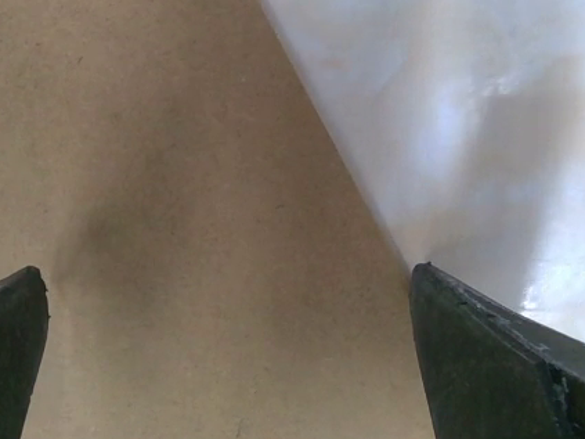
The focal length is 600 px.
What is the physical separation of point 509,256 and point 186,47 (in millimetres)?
95

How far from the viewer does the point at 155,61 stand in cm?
15.0

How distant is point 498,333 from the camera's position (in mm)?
105

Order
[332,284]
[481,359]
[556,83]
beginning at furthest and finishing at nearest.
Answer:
[332,284], [556,83], [481,359]

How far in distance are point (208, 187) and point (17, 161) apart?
0.189 feet

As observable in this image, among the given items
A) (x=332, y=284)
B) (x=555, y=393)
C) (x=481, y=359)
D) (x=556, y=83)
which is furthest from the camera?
(x=332, y=284)

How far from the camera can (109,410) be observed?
179 mm

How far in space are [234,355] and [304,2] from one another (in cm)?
9.6

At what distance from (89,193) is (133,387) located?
59 millimetres

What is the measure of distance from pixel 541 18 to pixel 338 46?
0.146 ft

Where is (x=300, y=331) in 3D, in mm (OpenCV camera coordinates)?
(2, 30, 163)

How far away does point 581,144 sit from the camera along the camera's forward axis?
0.458ft

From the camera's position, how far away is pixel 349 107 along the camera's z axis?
0.145 metres

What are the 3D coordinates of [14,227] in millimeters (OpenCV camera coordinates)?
(-83, 3, 171)

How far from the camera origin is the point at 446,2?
0.445ft

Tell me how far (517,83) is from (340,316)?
0.071 meters

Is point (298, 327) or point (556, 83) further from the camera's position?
point (298, 327)

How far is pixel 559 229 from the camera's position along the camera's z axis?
14.5 centimetres

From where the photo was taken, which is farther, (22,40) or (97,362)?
(97,362)

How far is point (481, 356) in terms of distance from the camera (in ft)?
0.355

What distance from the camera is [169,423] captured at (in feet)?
0.583

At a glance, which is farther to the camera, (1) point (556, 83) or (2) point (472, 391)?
(1) point (556, 83)

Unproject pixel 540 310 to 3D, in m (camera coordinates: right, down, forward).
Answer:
(0.060, 0.022, 0.151)
